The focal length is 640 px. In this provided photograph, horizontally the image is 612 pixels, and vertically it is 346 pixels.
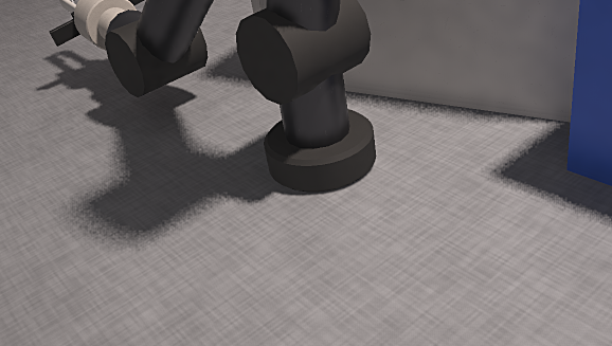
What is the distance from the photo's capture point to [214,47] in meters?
0.917

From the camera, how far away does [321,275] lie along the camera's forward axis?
48.7 cm

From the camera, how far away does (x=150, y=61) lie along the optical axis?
689 millimetres

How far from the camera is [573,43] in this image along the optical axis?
1.870 ft

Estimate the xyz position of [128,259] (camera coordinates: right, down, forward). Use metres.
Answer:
(-0.148, 0.072, 0.538)

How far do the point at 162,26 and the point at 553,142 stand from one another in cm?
39.5

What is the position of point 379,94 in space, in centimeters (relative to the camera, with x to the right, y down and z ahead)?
(8.2, -8.8, 71.5)

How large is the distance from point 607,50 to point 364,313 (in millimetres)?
263

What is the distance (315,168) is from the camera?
0.560 meters

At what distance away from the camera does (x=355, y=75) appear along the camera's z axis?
0.719 meters

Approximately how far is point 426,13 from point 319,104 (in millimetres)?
167

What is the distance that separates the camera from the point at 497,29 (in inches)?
23.63

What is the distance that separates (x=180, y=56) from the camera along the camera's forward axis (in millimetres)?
705

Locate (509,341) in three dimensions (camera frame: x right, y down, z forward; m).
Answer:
(0.129, 0.107, 0.411)

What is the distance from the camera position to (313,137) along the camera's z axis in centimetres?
56.7
